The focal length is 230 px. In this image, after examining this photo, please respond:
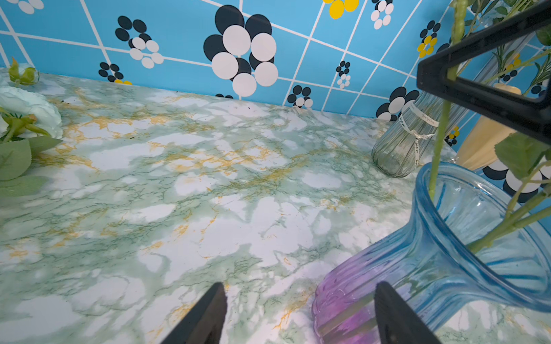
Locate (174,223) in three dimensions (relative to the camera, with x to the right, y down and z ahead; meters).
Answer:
(-0.133, 0.064, 0.320)

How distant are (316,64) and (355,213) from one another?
352 mm

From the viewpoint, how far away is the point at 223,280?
288 millimetres

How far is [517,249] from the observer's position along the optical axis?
0.488ft

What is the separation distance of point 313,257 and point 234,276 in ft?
0.377

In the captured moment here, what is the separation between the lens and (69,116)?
15.65 inches

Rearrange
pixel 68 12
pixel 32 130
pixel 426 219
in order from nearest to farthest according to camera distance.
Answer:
pixel 426 219, pixel 32 130, pixel 68 12

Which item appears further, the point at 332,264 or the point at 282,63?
the point at 282,63

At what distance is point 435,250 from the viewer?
133 millimetres

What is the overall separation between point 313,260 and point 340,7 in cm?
48.4

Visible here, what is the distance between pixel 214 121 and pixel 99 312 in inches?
13.28

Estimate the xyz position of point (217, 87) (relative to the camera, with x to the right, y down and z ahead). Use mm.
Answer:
(-130, -184, 535)

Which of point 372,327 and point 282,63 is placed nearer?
point 372,327

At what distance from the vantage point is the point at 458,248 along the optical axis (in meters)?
0.120

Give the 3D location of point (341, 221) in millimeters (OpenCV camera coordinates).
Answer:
(118, 81, 392)

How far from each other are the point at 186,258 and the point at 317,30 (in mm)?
488

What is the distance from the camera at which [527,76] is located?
1.882 feet

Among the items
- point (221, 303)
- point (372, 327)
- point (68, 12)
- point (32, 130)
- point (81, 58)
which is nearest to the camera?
point (221, 303)

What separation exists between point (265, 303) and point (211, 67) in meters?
0.442

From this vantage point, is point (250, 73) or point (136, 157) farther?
point (250, 73)

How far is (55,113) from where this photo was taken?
0.339 m

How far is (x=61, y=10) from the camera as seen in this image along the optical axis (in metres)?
0.398

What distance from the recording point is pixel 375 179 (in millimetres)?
496
